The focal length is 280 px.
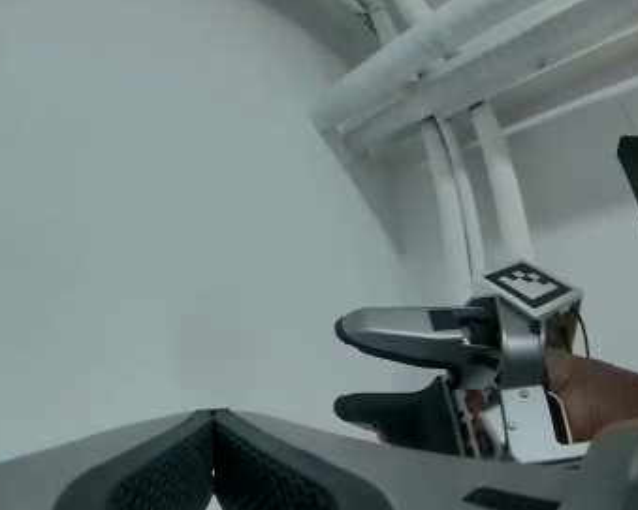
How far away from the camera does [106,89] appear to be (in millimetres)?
457

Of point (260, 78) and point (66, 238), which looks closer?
point (66, 238)

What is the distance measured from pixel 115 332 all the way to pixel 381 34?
140.8 centimetres

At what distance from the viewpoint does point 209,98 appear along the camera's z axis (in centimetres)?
66.9

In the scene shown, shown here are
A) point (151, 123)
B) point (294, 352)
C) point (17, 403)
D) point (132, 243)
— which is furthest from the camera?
point (294, 352)

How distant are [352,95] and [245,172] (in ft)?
1.572

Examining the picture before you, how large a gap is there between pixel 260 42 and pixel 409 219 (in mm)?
913

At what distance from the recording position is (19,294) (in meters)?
0.284

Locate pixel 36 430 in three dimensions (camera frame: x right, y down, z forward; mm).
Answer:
(-429, 297, 257)

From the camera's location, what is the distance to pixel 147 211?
49.0cm

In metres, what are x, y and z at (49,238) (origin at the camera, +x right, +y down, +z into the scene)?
(-0.448, -0.037, 0.338)

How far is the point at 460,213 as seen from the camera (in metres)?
0.937

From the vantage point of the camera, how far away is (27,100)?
324 mm

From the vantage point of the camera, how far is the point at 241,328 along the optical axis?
60.8 centimetres

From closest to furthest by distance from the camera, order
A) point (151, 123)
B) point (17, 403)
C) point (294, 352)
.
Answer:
1. point (17, 403)
2. point (151, 123)
3. point (294, 352)

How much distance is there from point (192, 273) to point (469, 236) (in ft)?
2.695

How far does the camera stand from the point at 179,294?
511 millimetres

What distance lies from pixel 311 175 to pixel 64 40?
77.5cm

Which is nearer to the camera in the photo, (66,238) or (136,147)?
(66,238)

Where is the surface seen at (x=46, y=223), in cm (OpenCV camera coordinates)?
(-45.7, -6.5, 33.6)

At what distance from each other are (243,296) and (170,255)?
19.6cm

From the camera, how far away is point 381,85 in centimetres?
86.9

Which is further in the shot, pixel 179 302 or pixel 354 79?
pixel 354 79
